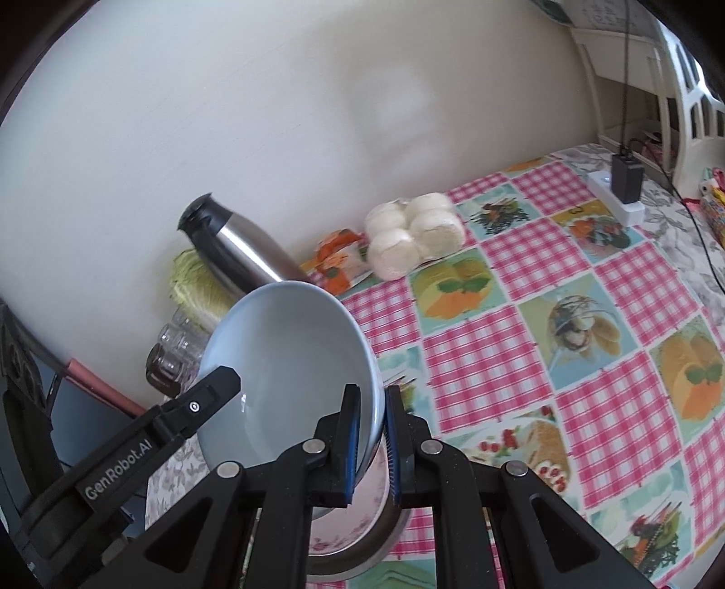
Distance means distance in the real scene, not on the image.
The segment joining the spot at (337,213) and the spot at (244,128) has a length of 27 cm.
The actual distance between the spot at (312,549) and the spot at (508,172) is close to 65 cm.
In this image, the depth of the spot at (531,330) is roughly 27 cm.
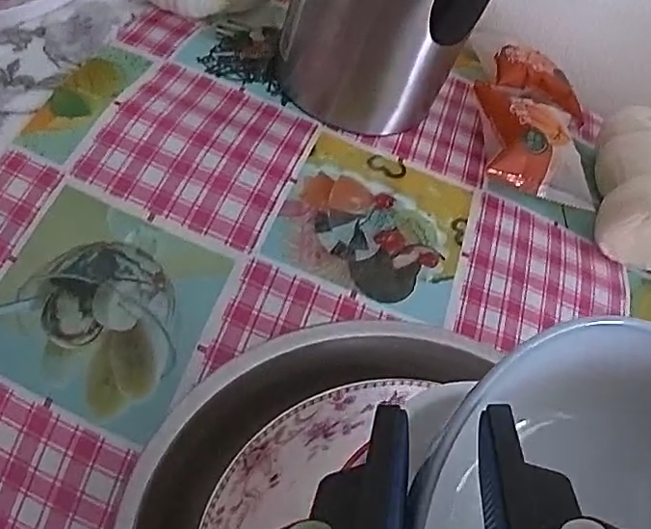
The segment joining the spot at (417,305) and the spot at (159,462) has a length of 19 cm.
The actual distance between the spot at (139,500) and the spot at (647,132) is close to 42 cm.
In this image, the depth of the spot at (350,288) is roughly 34 cm.
